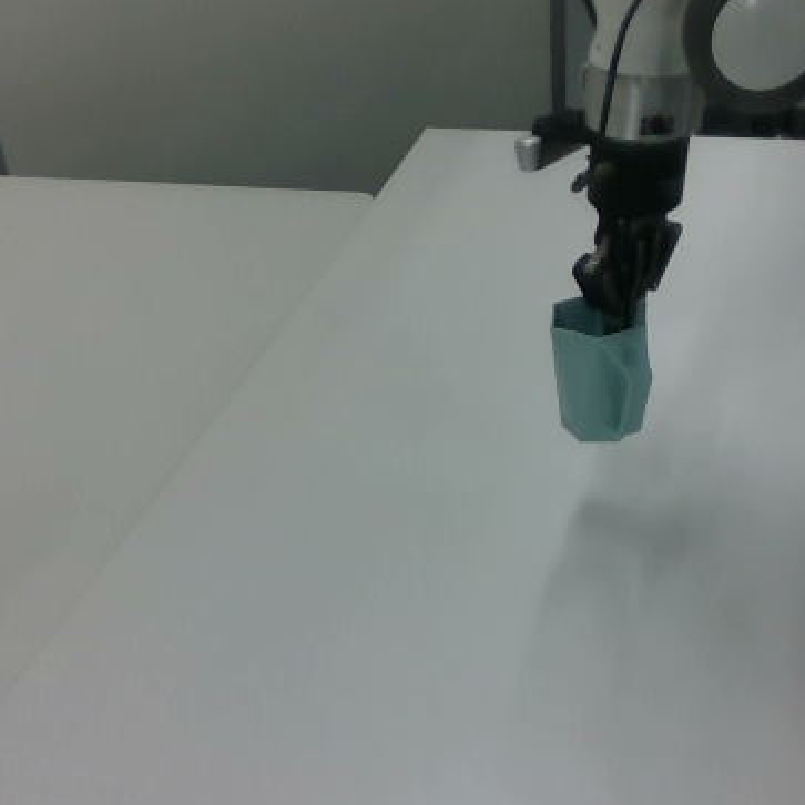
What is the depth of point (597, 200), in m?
1.05
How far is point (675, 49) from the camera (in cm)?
96.9
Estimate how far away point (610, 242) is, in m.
1.05
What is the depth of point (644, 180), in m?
1.02
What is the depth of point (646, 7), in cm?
94.9
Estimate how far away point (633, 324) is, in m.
1.13
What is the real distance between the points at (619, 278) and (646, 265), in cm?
2.5
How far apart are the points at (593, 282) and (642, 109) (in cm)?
14.2
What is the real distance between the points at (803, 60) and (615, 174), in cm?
19.6
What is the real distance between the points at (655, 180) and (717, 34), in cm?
17.0
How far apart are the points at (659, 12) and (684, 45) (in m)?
0.07
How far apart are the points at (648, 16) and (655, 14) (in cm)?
0.5
